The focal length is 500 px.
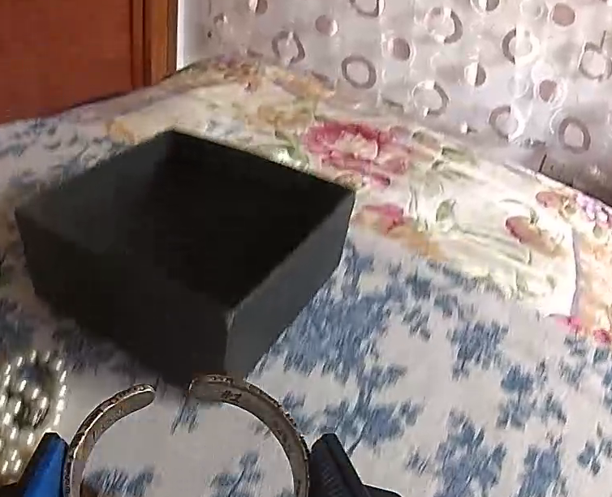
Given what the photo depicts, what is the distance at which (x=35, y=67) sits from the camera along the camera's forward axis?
100.2 cm

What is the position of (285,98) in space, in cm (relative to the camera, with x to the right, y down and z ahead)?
(-4.4, -41.9, 136.0)

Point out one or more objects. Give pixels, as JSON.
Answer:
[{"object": "silver cuff", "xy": [293, 464]}]

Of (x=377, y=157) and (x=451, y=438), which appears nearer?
(x=451, y=438)

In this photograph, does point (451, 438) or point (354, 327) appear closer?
point (451, 438)

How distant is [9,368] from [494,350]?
0.26 m

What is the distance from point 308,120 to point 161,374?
1.14 metres

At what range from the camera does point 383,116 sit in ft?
4.54

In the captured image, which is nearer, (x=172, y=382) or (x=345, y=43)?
(x=172, y=382)

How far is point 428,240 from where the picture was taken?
896mm

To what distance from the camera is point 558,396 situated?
0.25 meters

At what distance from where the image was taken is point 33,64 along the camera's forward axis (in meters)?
0.99

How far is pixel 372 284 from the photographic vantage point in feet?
0.99

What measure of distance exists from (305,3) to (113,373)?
2113 millimetres

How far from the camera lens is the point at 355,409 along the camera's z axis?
0.22 meters

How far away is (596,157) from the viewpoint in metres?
1.79

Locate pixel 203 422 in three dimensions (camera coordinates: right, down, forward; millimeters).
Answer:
(-43, 75, 202)

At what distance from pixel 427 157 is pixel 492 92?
0.91m
